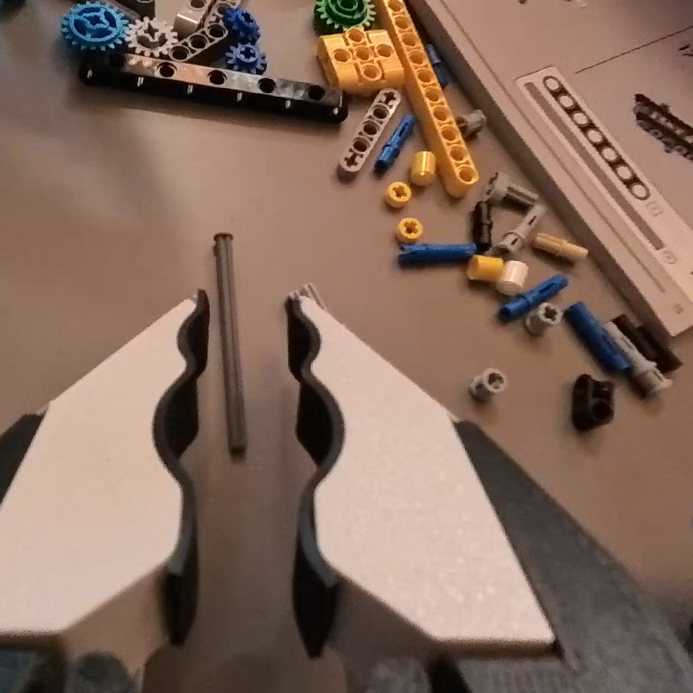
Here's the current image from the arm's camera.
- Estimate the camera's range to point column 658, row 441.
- About 19.0 centimeters from the camera.
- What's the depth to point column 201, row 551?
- The depth is 14.2 centimeters.
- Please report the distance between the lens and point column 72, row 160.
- Maybe 17.0 centimeters.
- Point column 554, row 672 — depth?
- About 6.5 centimeters.
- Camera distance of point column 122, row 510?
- Its depth is about 7.3 centimeters.
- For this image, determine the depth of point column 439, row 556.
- 7.5 centimeters, roughly.
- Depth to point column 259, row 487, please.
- Approximately 15.2 centimeters.
